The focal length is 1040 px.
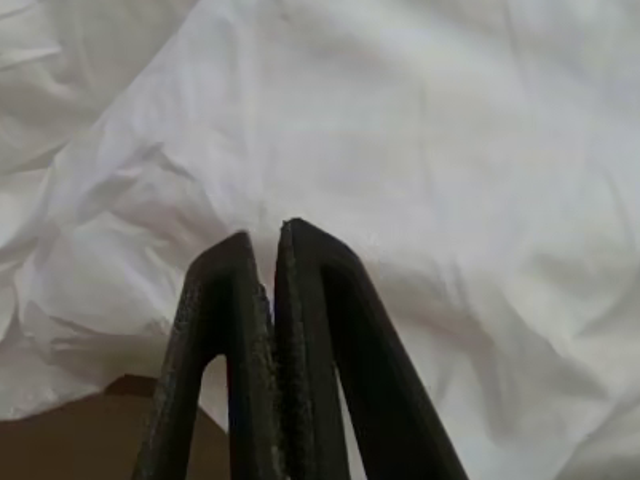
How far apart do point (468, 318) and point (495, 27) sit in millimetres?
82

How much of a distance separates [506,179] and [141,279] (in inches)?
5.14

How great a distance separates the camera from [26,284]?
0.404 meters

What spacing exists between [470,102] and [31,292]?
194 millimetres

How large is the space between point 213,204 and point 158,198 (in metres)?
0.028

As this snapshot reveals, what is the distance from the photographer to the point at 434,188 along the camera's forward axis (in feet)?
0.926

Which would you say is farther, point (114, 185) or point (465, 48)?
point (114, 185)

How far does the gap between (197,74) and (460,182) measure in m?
0.098

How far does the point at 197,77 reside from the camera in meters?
0.332

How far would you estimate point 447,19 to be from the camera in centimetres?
30.2

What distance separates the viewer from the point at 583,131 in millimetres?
284

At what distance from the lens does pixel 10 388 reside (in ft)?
1.488

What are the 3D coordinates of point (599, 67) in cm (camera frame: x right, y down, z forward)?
(7.1, -4.4, 28.5)

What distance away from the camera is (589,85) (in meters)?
0.285

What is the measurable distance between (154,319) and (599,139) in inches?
6.07

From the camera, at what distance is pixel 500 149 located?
283mm

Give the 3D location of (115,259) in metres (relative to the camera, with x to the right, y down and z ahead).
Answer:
(-0.070, 0.006, 0.354)

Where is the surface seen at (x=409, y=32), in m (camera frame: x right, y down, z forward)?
(0.024, -0.058, 0.304)

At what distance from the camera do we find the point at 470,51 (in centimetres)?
29.7
